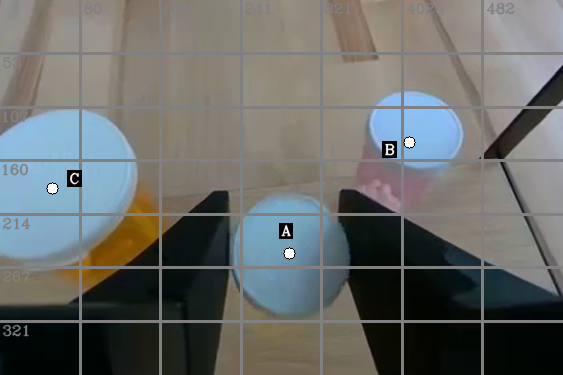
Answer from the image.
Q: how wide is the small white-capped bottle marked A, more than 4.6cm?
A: No
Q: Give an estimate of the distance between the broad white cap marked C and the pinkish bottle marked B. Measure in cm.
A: Approximately 9.8cm
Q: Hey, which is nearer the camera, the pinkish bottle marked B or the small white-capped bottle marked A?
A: The small white-capped bottle
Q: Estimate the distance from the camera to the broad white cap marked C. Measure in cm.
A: Approximately 11.3cm
